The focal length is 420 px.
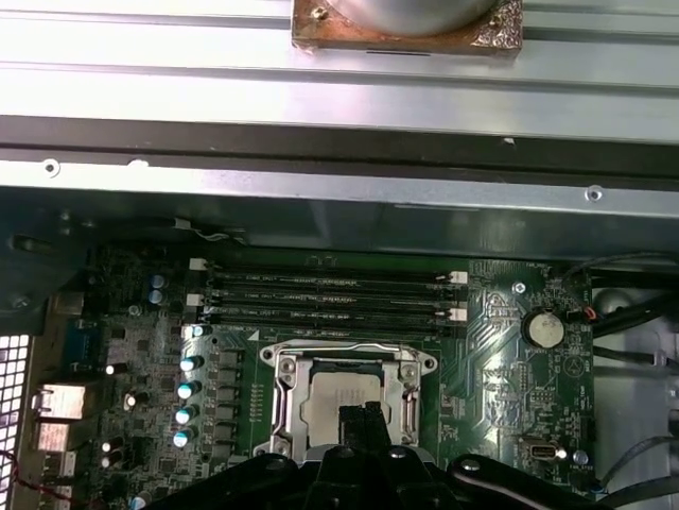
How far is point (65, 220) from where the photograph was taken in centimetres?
19.0

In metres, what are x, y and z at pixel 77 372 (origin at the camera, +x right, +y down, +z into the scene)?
(-0.148, 0.064, 0.238)

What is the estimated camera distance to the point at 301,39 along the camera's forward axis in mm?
285

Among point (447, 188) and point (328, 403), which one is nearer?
point (447, 188)

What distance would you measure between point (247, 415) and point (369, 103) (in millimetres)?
216

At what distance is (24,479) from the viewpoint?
0.213 meters

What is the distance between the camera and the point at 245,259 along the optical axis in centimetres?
25.3

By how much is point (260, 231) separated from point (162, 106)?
0.141 meters

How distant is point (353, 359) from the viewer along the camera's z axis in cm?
24.1

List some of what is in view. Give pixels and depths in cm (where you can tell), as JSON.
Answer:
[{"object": "cpu", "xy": [331, 403]}, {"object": "coin battery", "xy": [543, 327], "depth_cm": 24.1}]

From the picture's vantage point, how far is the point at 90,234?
0.689 ft

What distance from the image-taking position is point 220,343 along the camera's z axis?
24.7 cm

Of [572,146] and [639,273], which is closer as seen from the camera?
[572,146]

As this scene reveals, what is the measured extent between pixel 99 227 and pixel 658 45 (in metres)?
0.374

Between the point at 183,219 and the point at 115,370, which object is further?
the point at 115,370

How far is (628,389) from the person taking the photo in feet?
0.837

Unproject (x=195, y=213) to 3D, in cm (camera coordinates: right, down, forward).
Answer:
(-6.4, -2.1, 19.1)

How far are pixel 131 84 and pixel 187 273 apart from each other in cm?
14.6
